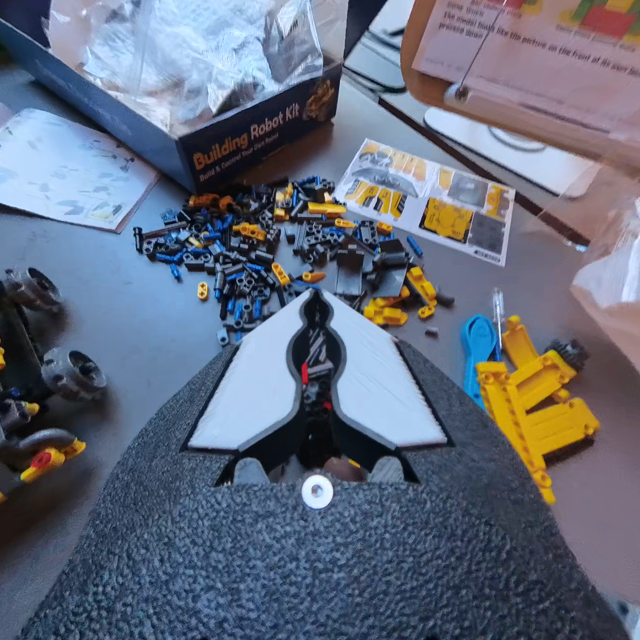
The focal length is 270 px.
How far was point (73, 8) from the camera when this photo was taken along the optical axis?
0.900 feet

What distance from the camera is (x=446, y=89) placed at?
0.899ft

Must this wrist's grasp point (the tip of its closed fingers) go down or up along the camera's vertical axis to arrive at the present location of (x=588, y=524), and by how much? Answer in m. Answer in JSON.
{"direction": "down", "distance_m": 0.147}

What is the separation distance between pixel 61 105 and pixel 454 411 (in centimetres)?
50.6

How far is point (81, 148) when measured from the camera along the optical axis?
284 millimetres

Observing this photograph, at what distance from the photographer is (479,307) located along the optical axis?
0.243 metres

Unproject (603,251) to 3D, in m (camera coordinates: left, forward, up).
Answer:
(-0.209, 0.198, 0.051)

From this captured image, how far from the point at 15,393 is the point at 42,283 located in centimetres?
8.7

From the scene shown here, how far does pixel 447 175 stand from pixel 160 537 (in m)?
0.394

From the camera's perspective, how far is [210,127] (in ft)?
0.742

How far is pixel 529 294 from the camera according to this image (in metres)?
0.255

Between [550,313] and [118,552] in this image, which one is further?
[550,313]

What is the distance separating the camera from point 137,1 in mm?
268

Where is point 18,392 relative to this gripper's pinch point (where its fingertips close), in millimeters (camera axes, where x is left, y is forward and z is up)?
(168, -2, -55)

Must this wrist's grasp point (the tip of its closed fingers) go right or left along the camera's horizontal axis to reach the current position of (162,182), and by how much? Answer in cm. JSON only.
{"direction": "left", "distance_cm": 16.3}

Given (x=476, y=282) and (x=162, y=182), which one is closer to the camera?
(x=476, y=282)

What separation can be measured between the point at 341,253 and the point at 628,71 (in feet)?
0.950

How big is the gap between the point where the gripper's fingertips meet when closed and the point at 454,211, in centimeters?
23.3

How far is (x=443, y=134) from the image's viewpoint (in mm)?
359

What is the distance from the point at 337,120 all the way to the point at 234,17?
145mm

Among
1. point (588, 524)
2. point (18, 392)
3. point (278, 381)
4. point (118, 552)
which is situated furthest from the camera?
point (588, 524)

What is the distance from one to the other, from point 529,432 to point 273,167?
0.339 m

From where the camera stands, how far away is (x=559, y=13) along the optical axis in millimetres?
228

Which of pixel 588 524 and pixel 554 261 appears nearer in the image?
pixel 588 524

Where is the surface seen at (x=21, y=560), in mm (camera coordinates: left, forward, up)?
(162, 145, -130)

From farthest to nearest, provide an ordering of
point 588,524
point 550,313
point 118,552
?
point 550,313, point 588,524, point 118,552

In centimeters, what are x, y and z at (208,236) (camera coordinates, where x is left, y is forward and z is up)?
(10.1, 24.2, 7.5)
